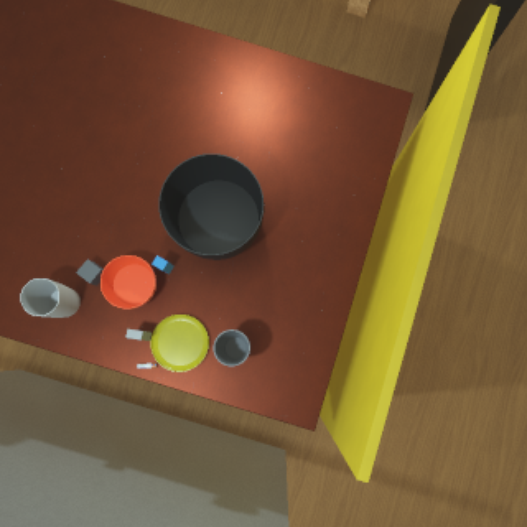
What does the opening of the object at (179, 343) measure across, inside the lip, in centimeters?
~13.3 centimetres

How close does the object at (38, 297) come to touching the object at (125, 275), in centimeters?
~6.8 centimetres

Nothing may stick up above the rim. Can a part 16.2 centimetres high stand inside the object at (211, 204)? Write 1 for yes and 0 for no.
0

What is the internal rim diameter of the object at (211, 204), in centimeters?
~22.3 centimetres

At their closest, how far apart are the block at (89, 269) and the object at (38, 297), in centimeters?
~3.7 centimetres

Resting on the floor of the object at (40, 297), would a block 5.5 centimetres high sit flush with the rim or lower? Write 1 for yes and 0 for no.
1

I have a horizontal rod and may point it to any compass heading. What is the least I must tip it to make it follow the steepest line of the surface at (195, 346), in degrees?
~2 deg

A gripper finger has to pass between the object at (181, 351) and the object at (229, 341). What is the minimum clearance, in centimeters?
~3.5 centimetres

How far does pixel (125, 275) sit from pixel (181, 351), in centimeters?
~22.5 centimetres

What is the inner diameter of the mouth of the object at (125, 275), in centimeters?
~12.0 centimetres

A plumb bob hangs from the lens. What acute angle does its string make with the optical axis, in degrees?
~11 deg

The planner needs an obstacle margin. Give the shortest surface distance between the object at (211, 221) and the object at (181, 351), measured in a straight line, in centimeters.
~14.1 centimetres

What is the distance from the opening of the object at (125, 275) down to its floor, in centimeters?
~4.5 centimetres

